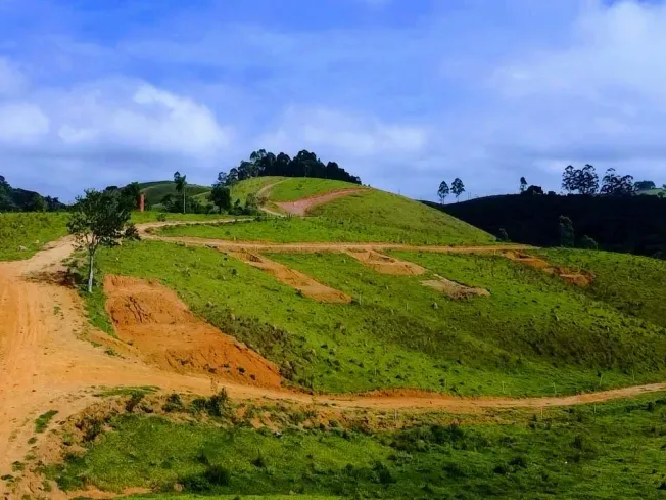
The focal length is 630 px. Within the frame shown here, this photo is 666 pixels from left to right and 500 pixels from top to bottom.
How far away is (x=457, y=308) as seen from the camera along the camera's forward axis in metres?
54.6

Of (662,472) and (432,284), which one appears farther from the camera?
(432,284)

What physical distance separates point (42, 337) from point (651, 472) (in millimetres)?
28770

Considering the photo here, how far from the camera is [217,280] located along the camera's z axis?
45215 millimetres

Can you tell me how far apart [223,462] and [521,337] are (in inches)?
1369

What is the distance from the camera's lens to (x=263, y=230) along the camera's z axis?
6834 cm

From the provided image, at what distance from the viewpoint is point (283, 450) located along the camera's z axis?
80.3 ft

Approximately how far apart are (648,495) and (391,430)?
10668 millimetres

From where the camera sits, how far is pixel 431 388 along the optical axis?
3788 centimetres

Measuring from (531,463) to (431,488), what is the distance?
658cm

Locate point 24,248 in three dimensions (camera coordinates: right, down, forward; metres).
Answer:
(-24.14, -0.07, 47.49)

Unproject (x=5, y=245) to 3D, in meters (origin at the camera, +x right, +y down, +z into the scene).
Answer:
(-27.08, -0.33, 50.19)

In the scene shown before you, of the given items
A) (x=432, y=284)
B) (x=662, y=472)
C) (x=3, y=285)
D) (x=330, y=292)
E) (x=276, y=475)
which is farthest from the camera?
(x=432, y=284)

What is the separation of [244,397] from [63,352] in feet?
29.5

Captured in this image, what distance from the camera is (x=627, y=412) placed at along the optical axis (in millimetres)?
40415

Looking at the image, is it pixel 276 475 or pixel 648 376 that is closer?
pixel 276 475

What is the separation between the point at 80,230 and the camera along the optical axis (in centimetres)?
3815

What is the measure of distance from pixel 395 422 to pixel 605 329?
32771 mm

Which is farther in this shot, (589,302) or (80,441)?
(589,302)

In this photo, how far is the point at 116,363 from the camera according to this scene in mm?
29302

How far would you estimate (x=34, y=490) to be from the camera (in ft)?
57.9

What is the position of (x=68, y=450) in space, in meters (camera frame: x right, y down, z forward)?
(-8.69, 6.60, 20.10)

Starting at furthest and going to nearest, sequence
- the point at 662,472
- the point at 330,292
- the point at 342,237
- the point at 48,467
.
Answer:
the point at 342,237
the point at 330,292
the point at 662,472
the point at 48,467
